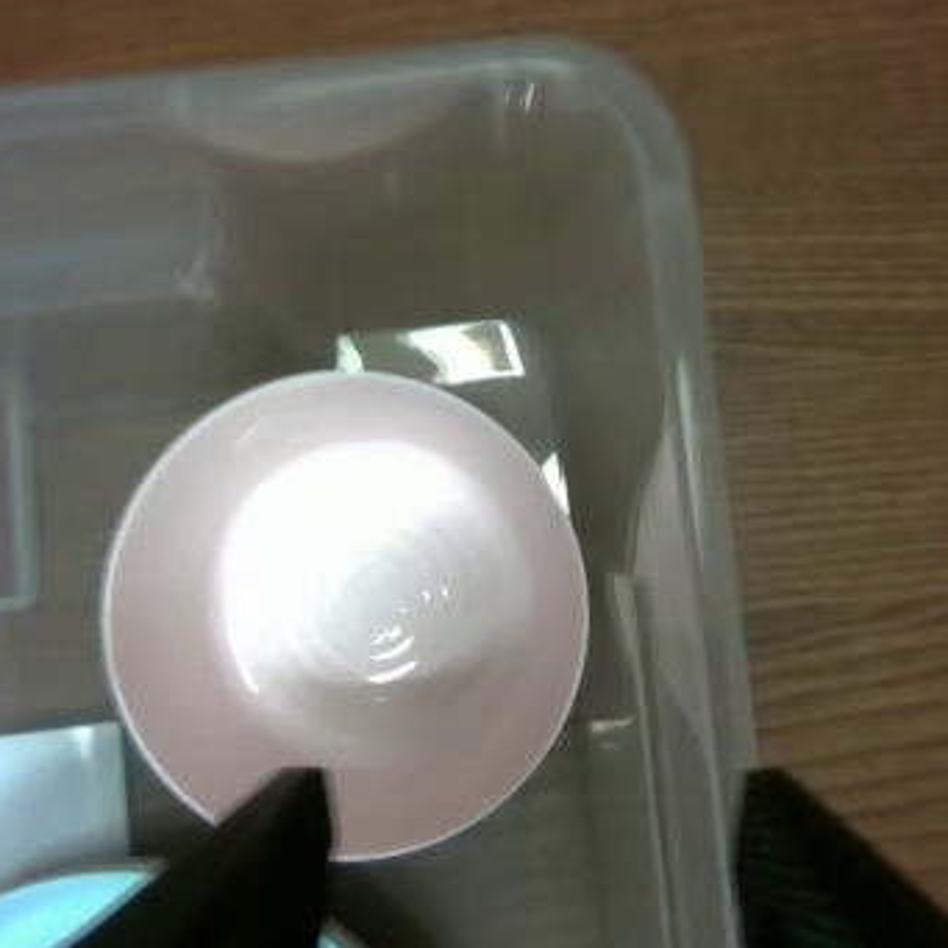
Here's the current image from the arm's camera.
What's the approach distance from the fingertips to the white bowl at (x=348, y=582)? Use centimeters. 13.0 cm in the pointing direction.
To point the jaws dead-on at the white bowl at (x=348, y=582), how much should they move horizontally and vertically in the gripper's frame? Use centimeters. It's 4.4 cm to the left and 4.7 cm down.
